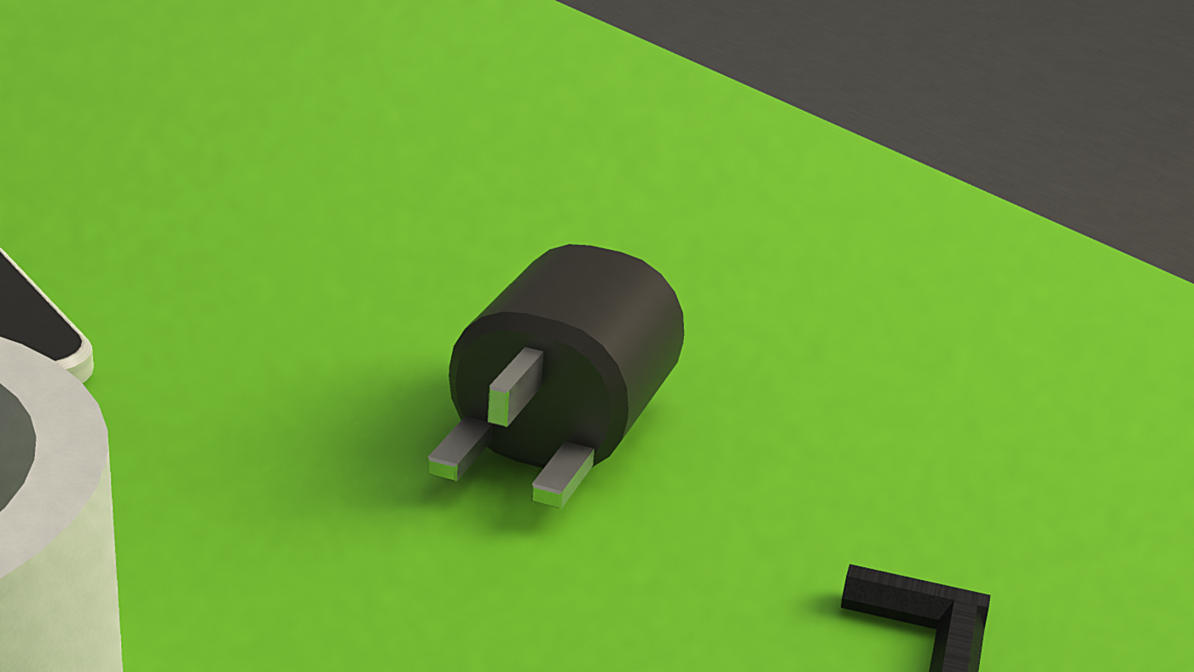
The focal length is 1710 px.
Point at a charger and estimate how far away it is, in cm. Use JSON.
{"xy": [561, 366], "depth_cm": 33.9}
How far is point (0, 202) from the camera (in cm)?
45.3
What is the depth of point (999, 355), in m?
0.417
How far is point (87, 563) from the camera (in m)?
0.247
